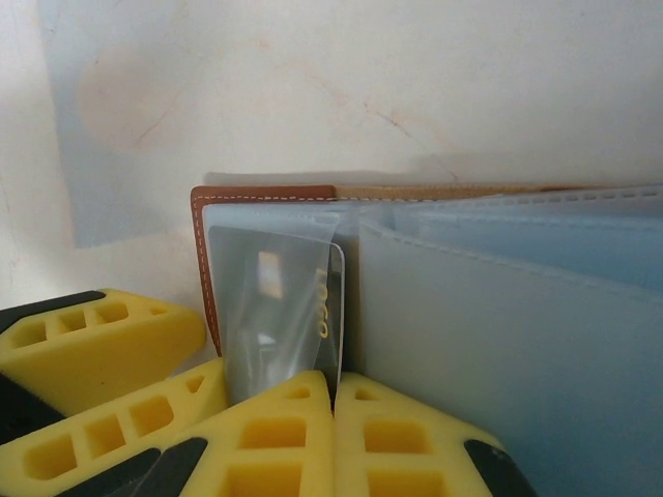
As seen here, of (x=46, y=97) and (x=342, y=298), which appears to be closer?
(x=342, y=298)

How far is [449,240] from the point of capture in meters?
0.070

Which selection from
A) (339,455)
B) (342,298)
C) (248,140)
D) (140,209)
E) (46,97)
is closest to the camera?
(339,455)

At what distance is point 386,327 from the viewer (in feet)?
0.270

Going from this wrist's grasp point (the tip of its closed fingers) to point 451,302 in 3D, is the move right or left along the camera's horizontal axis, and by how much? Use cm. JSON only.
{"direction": "right", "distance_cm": 2.0}

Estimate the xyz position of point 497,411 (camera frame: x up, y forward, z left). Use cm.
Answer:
(-2.8, 6.9, -2.9)

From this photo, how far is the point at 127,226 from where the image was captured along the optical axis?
181mm

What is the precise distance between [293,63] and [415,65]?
0.110 ft

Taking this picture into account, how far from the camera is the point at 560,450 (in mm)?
64

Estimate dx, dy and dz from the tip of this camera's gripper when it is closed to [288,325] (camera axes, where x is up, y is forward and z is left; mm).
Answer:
(14, 8, 12)

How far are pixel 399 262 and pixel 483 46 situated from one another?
0.040 metres

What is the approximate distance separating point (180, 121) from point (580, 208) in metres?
0.121

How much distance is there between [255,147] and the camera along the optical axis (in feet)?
0.370

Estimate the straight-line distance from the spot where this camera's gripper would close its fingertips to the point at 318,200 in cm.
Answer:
4.6

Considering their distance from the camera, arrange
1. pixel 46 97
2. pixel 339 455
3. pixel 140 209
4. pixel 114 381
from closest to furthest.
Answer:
pixel 339 455 → pixel 114 381 → pixel 140 209 → pixel 46 97

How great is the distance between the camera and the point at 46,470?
0.097 m

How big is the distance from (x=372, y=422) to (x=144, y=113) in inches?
5.41

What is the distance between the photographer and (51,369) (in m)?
0.126

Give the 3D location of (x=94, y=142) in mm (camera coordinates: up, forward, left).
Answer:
(49, 188, 109)

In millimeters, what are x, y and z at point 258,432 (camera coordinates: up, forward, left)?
(-32, 71, 12)

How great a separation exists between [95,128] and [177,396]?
13.4 centimetres

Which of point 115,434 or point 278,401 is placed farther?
point 115,434

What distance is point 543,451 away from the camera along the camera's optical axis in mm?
66

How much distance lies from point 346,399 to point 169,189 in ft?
0.353

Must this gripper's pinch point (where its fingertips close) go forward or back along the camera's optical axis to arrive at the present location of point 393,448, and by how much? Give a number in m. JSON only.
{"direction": "back", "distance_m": 0.022}

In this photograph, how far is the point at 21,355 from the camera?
0.393 feet

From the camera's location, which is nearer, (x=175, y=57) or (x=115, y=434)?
(x=115, y=434)
